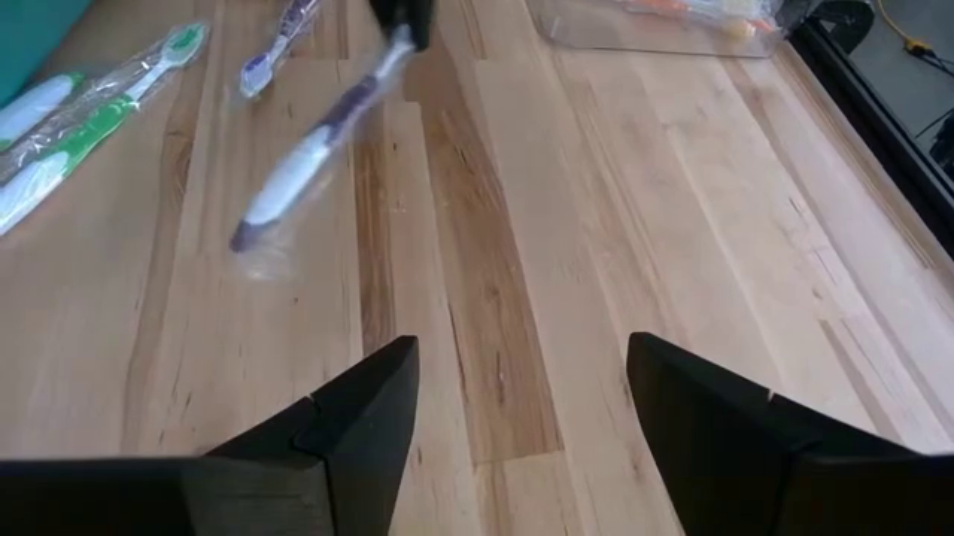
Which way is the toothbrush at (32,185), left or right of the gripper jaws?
Left
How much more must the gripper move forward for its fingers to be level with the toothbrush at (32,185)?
Approx. 13.8 cm
